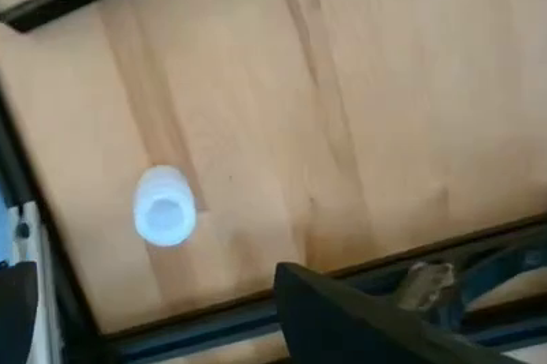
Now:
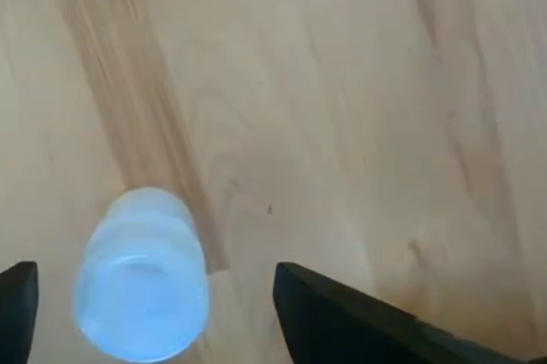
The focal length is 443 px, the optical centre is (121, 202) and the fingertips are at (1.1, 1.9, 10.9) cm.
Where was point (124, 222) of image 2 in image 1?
[155, 182]
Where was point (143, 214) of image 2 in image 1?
[161, 179]
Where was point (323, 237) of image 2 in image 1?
[259, 193]
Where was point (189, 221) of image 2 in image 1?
[186, 183]
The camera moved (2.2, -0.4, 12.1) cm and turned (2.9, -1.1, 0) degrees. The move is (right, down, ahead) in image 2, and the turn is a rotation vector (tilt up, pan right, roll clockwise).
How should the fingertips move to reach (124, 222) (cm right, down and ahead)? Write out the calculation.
Match in image 1: (155, 182)
Lens distortion: small
With the camera's turn undone = (155, 182) rotated by (-2.9, 1.1, 0) degrees = (164, 204)
Shift in x = 164 - 124 = 40 px
Pixels from centre = 164 - 121 = 43 px
Depth = (focal length * move right - pixels from centre * move ahead) / shift = (443 * 2.2 - 43 * 12.1) / 40 = (974.6 - 520.3) / 40 = 454.3 / 40 = 11.4 cm
Right of the camera = (x - centre x) * depth / focal length = (124 - 121) * 11.4 / 443 = 0.1 cm
Down from the camera = (y - centre y) * depth / focal length = (222 - 202) * 11.4 / 443 = 0.5 cm
Offset = (right, down, depth) - fingertips = (0.1, 0.5, 11.4) - (1.1, 1.9, 10.9) = (-1.0, -1.4, 0.5) cm
Between the fingers? maybe
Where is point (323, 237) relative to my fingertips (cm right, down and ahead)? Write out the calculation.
Match in image 1: (259, 193)
Lens distortion: small
With the camera's turn undone = (259, 193) rotated by (-2.9, 1.1, 0) degrees = (268, 215)
Shift in x = 268 - 323 = -55 px
Pixels from centre = 268 - 121 = 147 px
Depth = (focal length * move right - pixels from centre * move ahead) / shift = (443 * 2.2 - 147 * 12.1) / (-55) = (974.6 - 1778.7) / (-55) = -804.1 / (-55) = 14.6 cm
Right of the camera = (x - centre x) * depth / focal length = (323 - 121) * 14.6 / 443 = 6.7 cm
Down from the camera = (y - centre y) * depth / focal length = (237 - 202) * 14.6 / 443 = 1.2 cm
Offset = (right, down, depth) - fingertips = (6.7, 1.2, 14.6) - (1.1, 1.9, 10.9) = (5.6, -0.7, 3.7) cm
Between the fingers? no
